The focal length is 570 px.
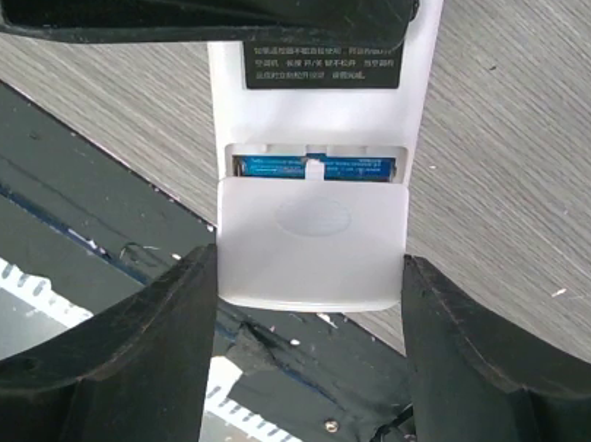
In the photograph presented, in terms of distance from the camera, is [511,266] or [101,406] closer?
[101,406]

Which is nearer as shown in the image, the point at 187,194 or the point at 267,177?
the point at 267,177

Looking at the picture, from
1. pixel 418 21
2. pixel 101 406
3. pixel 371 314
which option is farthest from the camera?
pixel 371 314

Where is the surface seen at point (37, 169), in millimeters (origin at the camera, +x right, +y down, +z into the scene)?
(-143, -28, 320)

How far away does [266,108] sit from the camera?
0.443 ft

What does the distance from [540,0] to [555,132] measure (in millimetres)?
65

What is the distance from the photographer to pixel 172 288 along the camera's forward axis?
0.114 meters

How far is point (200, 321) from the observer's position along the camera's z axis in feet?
0.392

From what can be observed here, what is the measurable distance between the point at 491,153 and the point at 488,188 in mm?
20

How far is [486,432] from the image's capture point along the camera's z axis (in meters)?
0.069

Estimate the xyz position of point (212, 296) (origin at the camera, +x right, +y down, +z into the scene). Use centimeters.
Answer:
(-1.9, 1.7, 13.3)

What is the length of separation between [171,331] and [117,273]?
27.0 cm

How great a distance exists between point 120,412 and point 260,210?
0.077m

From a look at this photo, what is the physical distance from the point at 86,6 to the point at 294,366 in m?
0.303

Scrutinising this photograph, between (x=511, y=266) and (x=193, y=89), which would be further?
(x=511, y=266)

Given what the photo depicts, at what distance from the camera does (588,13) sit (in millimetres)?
244

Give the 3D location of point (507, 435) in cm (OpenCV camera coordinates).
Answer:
(2.3, 2.3, 6.1)

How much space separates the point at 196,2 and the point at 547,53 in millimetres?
202

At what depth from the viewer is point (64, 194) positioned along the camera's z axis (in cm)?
32.7

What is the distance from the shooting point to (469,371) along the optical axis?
7.6 centimetres

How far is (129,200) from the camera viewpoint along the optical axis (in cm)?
32.5

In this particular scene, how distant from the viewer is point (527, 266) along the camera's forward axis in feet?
1.040

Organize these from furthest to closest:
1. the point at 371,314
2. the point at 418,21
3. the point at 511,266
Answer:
the point at 371,314 → the point at 511,266 → the point at 418,21
